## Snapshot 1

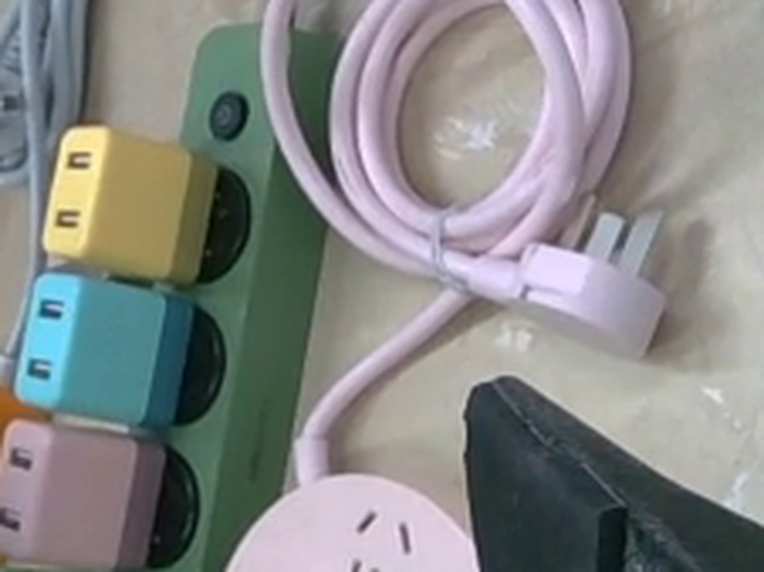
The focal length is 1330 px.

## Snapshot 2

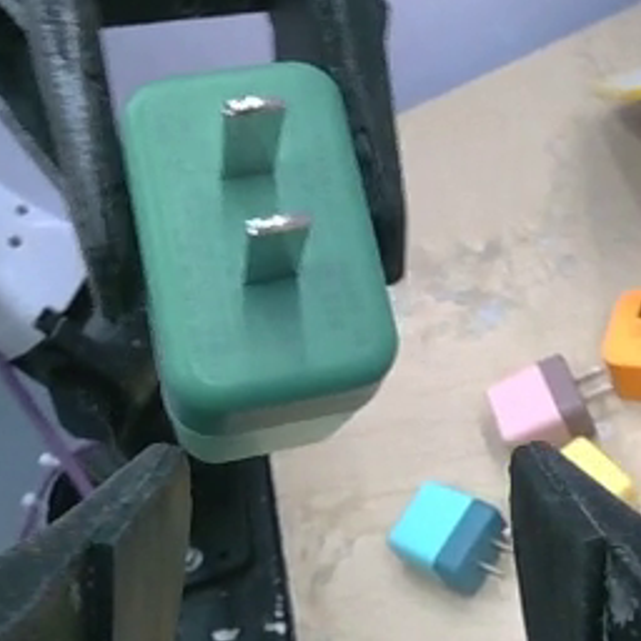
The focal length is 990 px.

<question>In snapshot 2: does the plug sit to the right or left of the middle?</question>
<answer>Right.</answer>
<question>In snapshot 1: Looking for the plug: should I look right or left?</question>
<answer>Left.</answer>
